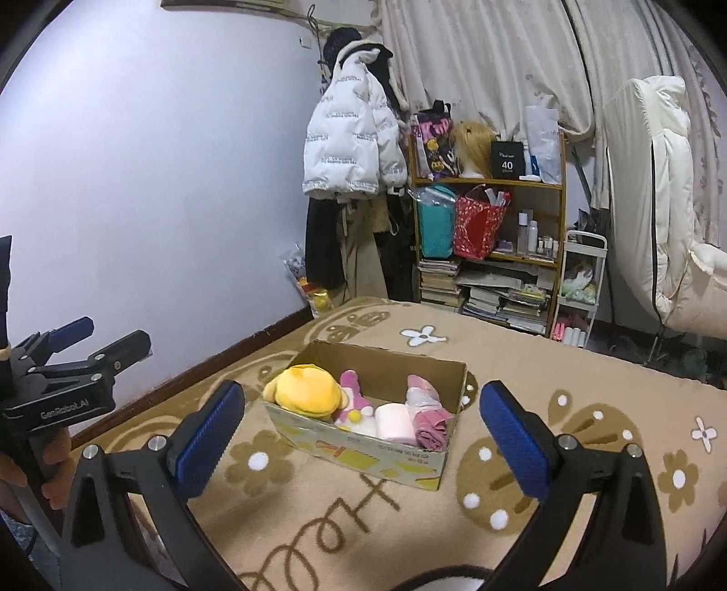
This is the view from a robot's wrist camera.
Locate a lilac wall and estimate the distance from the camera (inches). (159, 159), 33.4 inches
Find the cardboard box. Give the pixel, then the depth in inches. (364, 448), 11.4 inches
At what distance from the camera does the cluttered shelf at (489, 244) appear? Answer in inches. Close to 42.6 inches.
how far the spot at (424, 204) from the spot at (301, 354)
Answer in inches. It comes to 37.8 inches.
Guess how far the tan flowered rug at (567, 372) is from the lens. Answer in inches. That's 17.2 inches.
